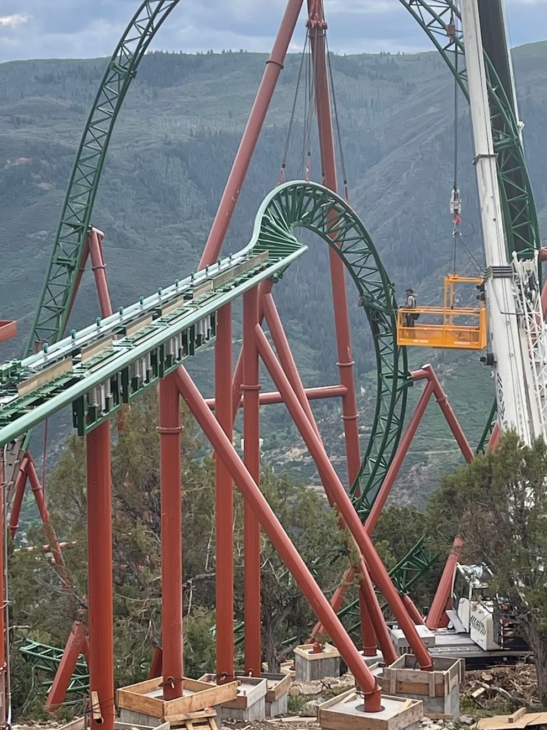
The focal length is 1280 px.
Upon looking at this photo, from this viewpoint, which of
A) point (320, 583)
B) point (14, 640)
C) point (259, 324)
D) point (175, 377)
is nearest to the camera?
point (175, 377)

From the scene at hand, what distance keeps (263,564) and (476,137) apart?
11.5 m

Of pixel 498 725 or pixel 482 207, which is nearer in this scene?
pixel 498 725

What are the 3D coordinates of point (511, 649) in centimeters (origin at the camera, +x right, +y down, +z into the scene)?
(512, 610, 2743)

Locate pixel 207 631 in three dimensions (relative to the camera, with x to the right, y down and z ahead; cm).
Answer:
(-140, 566, 2729)

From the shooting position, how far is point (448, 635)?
29.3 metres

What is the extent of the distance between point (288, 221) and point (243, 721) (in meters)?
11.1

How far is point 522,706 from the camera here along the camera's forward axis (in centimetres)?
2375

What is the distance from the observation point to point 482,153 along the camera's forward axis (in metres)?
28.8

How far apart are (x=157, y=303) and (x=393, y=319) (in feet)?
54.8

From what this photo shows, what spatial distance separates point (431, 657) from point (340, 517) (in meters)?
3.69

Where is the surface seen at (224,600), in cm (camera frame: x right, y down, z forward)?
(-84, 399, 2175)

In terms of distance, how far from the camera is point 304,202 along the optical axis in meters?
29.1

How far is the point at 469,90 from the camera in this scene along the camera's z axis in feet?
96.3

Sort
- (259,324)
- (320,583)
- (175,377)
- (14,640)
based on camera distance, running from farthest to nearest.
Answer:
(320,583), (14,640), (259,324), (175,377)

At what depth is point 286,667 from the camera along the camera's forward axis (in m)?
31.2

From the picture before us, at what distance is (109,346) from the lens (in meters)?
17.2

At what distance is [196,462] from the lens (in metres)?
29.9

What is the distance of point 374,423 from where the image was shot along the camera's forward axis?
117 ft

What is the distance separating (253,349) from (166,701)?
7.05m

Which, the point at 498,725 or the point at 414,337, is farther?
the point at 414,337

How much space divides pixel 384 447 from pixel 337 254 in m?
6.04

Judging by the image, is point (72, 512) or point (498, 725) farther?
point (72, 512)
